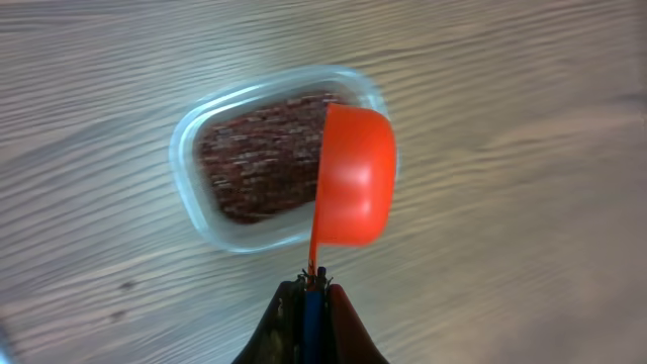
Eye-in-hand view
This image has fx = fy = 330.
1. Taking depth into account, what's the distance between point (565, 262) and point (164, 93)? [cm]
49.3 cm
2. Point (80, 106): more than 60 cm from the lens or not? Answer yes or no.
no
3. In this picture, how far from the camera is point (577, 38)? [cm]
38.0 cm
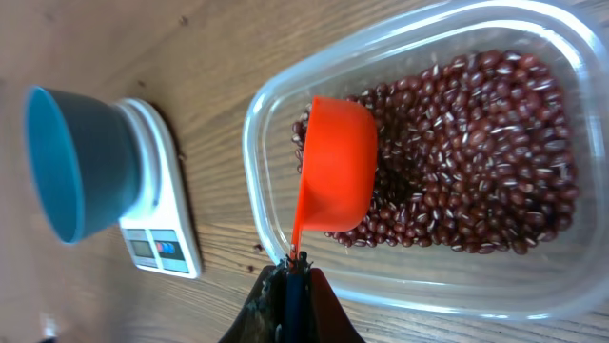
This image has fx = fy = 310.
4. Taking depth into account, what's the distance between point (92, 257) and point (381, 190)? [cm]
63.8 cm
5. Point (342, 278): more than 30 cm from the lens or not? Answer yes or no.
no
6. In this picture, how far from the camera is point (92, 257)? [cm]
59.7 cm
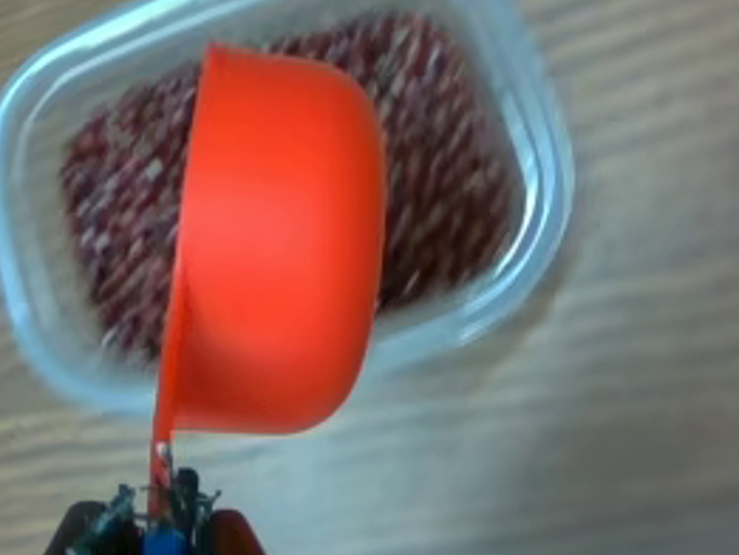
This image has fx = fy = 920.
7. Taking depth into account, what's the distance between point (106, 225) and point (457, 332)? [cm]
11.5 cm
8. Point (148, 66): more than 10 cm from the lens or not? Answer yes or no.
yes
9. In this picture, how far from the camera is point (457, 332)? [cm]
24.4 cm
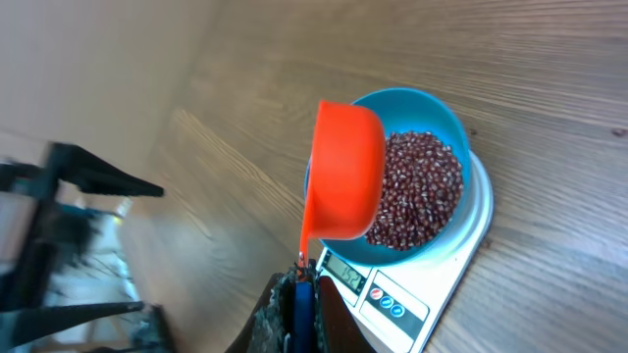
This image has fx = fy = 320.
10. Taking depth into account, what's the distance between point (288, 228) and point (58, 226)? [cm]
28.6 cm
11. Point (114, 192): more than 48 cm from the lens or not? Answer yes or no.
no
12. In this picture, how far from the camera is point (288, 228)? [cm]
48.3 cm
